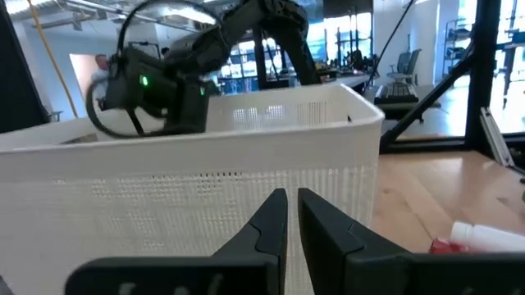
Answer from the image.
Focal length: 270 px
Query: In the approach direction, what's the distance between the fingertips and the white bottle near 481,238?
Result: Approximately 15.9 cm.
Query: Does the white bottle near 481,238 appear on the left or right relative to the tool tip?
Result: I'd say right.
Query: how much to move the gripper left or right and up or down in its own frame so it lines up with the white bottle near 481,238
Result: You'd move 24.5 cm to the right and 14.7 cm down.
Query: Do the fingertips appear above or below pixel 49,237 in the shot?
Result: In the shot, the fingertips are above pixel 49,237.
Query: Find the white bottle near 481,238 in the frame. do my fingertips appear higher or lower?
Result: The fingertips are higher in the frame.
